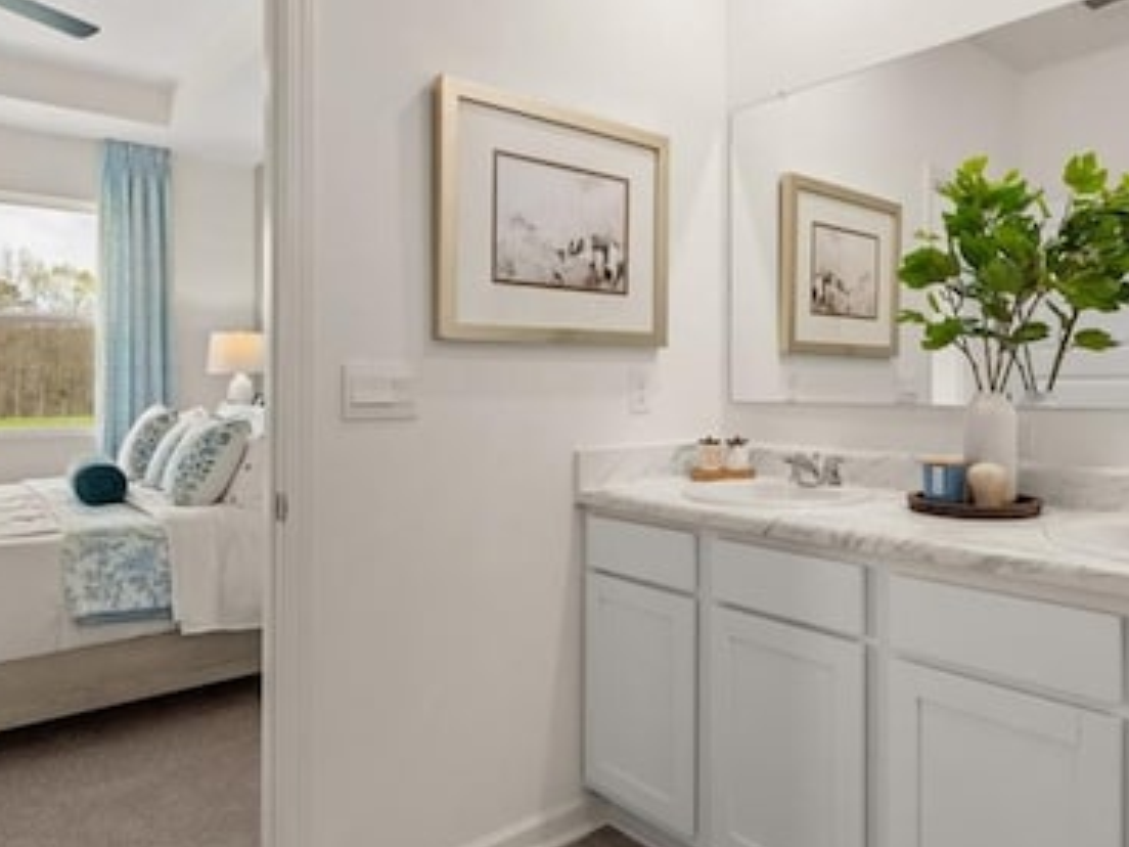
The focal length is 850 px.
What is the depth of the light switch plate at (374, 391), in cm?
181.0
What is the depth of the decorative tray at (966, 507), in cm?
169.1
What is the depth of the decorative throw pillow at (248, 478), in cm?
329.7
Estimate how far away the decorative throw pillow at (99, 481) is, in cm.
337.3
